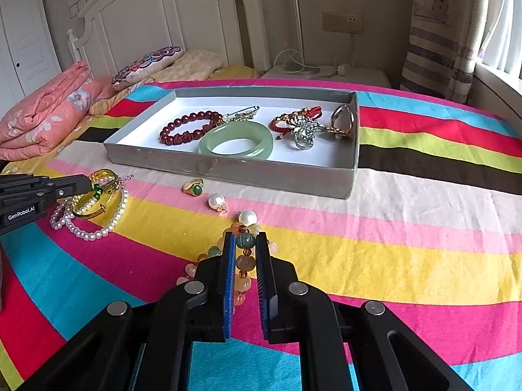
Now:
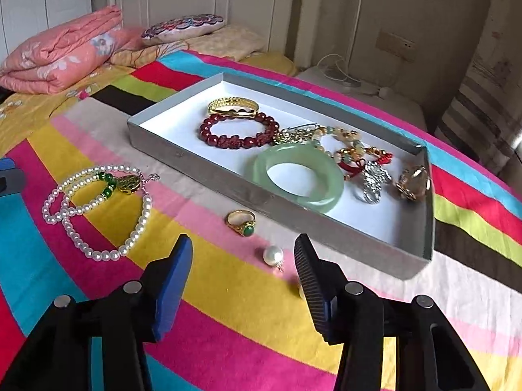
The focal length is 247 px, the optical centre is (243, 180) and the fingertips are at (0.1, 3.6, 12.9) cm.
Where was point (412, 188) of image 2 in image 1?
[341, 125]
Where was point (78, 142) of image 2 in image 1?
[71, 172]
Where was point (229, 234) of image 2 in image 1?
[185, 197]
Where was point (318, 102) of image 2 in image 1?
[256, 89]
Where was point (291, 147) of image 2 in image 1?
[227, 126]
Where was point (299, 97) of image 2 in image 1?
[240, 90]
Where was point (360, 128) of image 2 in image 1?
[292, 97]
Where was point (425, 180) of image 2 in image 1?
[349, 115]
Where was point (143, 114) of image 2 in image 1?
[116, 136]
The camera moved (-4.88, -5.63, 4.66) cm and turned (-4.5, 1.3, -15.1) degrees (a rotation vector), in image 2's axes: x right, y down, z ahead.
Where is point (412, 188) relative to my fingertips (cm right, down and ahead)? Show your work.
Same point in image 1: (341, 125)
Lens distortion: too large to triangulate
Depth: about 19.7 cm
Right of the camera: about 16.3 cm
Down from the camera: about 0.8 cm
From the fingertips = (right, down, depth) - fingertips = (16.3, 0.8, 19.7) - (0.1, 3.6, 12.9) = (16.2, -2.8, 6.8) cm
Is that point where the fingertips would close? no
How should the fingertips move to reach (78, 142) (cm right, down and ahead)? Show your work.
Same point in image 1: (71, 172)
Lens distortion: too large to triangulate
Depth: about 24.8 cm
Right of the camera: about -20.0 cm
Down from the camera: about -4.6 cm
From the fingertips = (right, down, depth) - fingertips = (-20.0, -4.6, 24.8) - (0.1, 3.6, 12.9) = (-20.1, -8.2, 11.9) cm
Is that point where the fingertips would close? no
